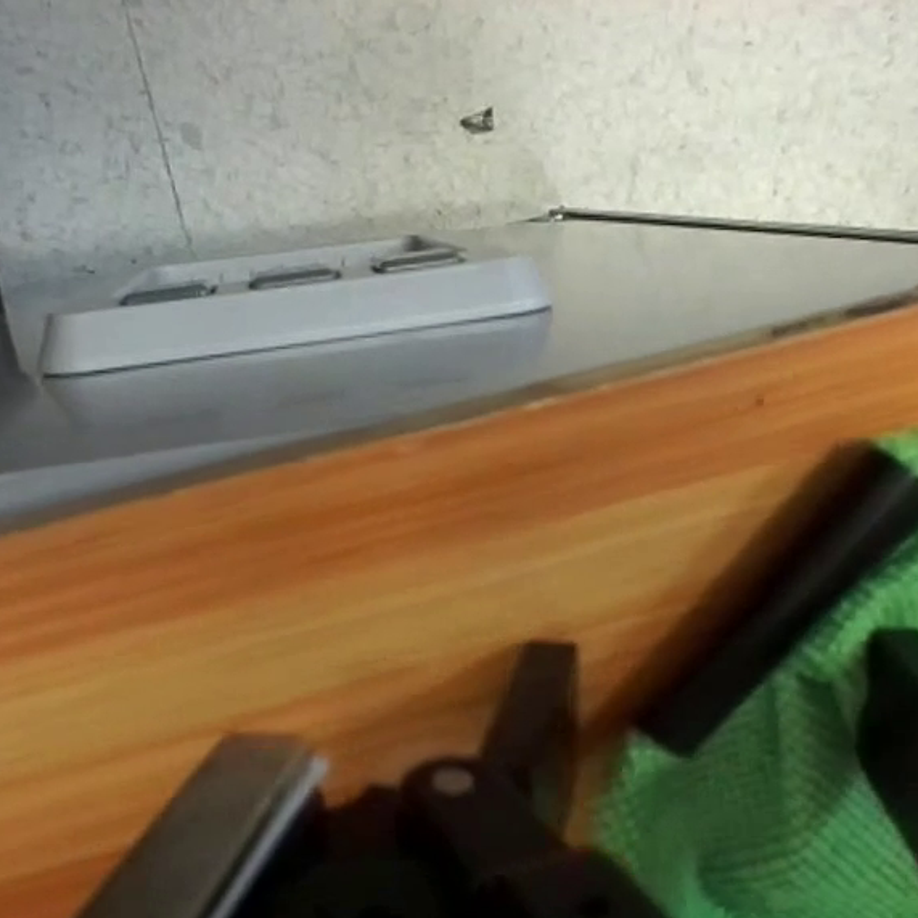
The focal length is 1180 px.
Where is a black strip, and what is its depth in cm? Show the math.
Position in the image: (790, 603)
Opposite edges: (670, 748), (906, 468)
Apparent span = √((906 − 670)² + (748 − 468)²) = 366 px
True span ≈ 5.1 cm
Depth = focal length × true span ÷ apparent span = 1180 × 5.1 ÷ 366 = 16.4 cm
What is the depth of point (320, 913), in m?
0.103
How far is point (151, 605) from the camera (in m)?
0.160
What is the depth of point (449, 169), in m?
0.731
